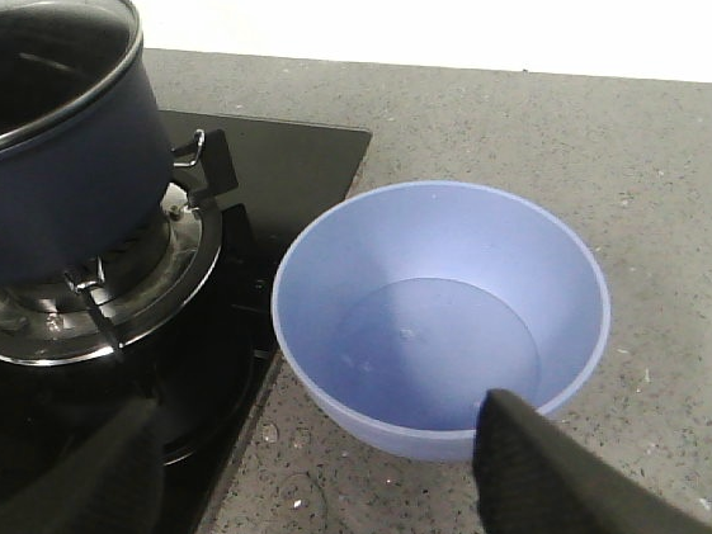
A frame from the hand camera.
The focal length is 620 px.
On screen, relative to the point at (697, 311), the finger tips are lower.
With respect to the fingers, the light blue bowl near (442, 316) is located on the right.
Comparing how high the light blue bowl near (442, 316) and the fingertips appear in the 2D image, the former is higher.
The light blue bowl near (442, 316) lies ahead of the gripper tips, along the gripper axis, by 9 in.
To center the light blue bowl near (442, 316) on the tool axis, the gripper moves 3 in right and 3 in down.
